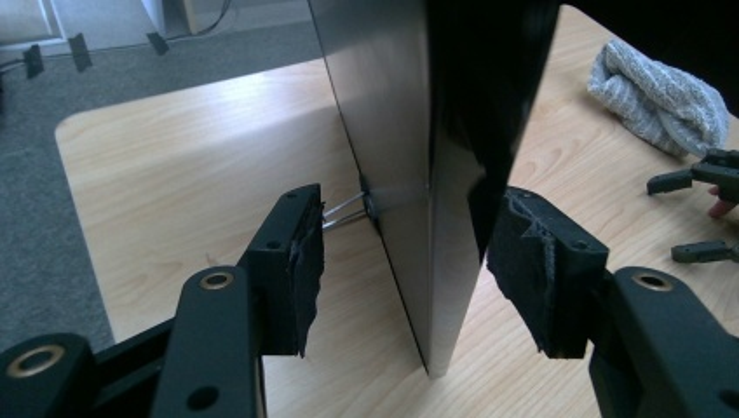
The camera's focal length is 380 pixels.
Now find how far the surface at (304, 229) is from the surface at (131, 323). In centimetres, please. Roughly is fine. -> 24 centimetres
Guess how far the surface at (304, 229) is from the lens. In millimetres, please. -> 87 millimetres
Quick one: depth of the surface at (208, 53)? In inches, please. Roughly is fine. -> 56 inches
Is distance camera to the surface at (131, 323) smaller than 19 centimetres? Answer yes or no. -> no
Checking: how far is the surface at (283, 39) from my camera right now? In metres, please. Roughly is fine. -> 1.55 metres
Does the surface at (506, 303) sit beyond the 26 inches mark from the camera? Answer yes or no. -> no
